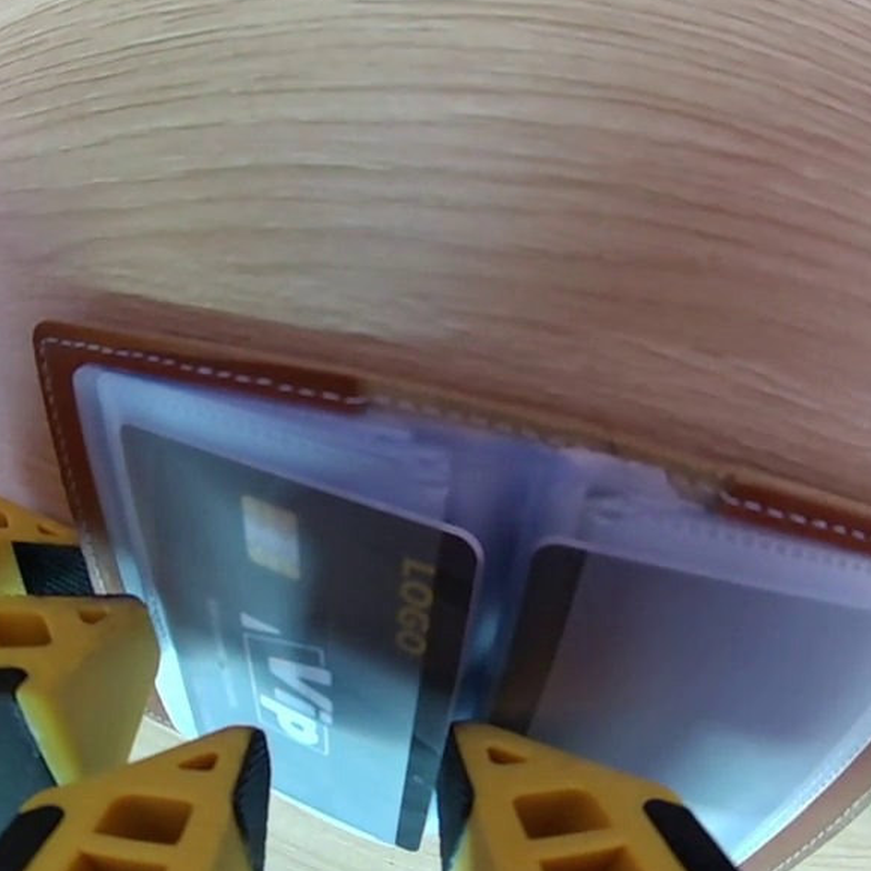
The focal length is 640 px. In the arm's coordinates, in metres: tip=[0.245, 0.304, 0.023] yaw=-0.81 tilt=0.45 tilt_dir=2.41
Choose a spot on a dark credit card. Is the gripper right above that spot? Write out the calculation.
Dark credit card: pixel (316, 607)
Where the gripper would land: (373, 722)
Gap right in the picture ≈ -0.010 m
Gap up in the picture ≈ 0.022 m
Picture right, in the arm's axes = (cos(yaw), sin(yaw)) = (cos(-0.81), sin(-0.81)) = (0.689, -0.724)
Picture up, in the arm's axes = (-sin(yaw), cos(yaw)) = (0.724, 0.689)
Move = gap right * picture right + gap up * picture up = -0.010 * (0.689, -0.724) + 0.022 * (0.724, 0.689) = (0.009, 0.022) m
Target = tip + move = (0.245, 0.304) + (0.009, 0.022) = (0.254, 0.326) m
Distance to move = sqrt(0.009^2 + 0.022^2) = 0.024 m
Lined up (within 0.02 m)? 0.024 >= 0.02, so no
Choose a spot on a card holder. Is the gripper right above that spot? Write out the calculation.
Card holder: pixel (705, 629)
Where the gripper would land: (373, 722)
Gap right in the picture ≈ 0.043 m
Gap up in the picture ≈ 0.034 m
Picture right, in the arm's axes = (cos(yaw), sin(yaw)) = (cos(-0.81), sin(-0.81)) = (0.689, -0.724)
Picture up, in the arm's axes = (-sin(yaw), cos(yaw)) = (0.724, 0.689)
Move = gap right * picture right + gap up * picture up = 0.043 * (0.689, -0.724) + 0.034 * (0.724, 0.689) = (0.054, -0.008) m
Target = tip + move = (0.245, 0.304) + (0.054, -0.008) = (0.299, 0.296) m
Distance to move = sqrt(0.054^2 + (-0.008)^2) = 0.055 m
Lined up (within 0.02 m)? 0.055 >= 0.02, so no
